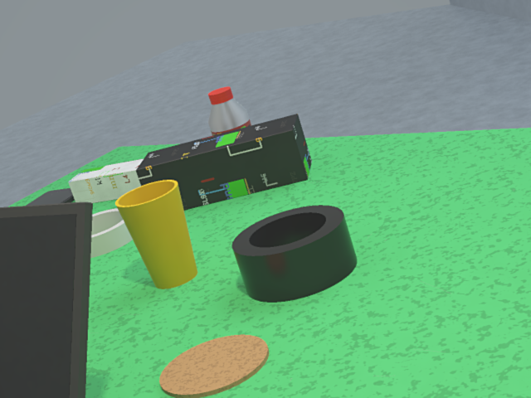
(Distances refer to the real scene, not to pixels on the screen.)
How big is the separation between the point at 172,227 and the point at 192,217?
219mm

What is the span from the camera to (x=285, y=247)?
0.993m

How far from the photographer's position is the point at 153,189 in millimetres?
1139

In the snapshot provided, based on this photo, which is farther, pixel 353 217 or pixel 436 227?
pixel 353 217

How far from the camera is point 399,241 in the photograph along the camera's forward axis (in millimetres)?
1055

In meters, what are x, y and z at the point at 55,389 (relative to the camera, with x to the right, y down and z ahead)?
(-0.160, 0.145, 0.835)

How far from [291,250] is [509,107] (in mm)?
3055

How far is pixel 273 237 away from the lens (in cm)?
107.3

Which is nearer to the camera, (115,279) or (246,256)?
(246,256)

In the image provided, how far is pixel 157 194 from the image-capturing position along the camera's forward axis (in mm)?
1140

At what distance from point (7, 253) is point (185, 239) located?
10.28 inches

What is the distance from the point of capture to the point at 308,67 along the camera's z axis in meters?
5.518

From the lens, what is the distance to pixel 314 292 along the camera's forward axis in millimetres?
997

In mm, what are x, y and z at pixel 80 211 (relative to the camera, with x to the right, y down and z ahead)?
(-141, 9, 838)

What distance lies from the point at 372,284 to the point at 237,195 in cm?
38.7

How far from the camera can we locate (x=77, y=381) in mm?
821

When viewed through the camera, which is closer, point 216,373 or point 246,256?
point 216,373
